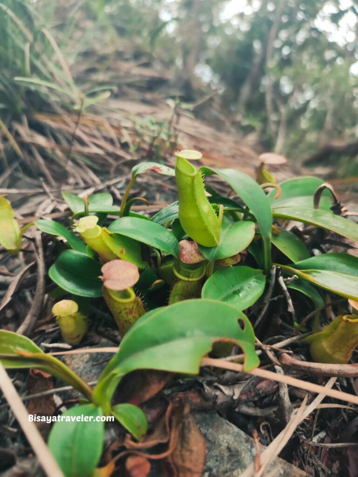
Measured across, the green leaf at (176, 341) comes to 0.03 meters.
